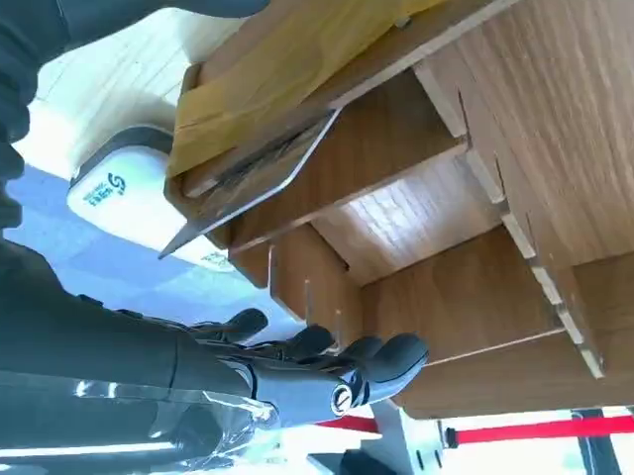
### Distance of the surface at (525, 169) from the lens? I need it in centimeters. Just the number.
17.3

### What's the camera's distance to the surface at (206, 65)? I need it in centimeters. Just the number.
18.6

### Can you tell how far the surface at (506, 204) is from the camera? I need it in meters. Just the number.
0.135

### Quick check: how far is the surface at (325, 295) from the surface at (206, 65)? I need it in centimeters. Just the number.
11.7

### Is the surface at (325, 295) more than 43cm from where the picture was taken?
no

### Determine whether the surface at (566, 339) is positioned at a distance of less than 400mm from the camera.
yes

